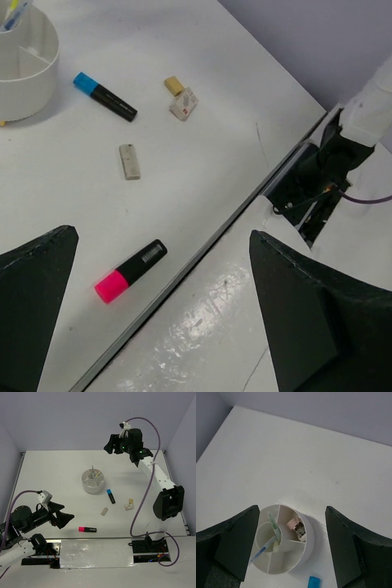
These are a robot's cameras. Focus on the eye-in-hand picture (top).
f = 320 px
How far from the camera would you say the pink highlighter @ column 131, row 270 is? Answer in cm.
About 38.7 centimeters.
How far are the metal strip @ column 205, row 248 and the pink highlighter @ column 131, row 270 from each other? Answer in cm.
12.6 centimeters
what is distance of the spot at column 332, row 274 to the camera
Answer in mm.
Approximately 94 millimeters.
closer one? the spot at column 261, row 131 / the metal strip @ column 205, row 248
Closer: the metal strip @ column 205, row 248
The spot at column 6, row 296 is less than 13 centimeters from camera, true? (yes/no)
Yes
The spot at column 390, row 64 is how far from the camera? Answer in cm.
I'd say 39.1 centimeters.
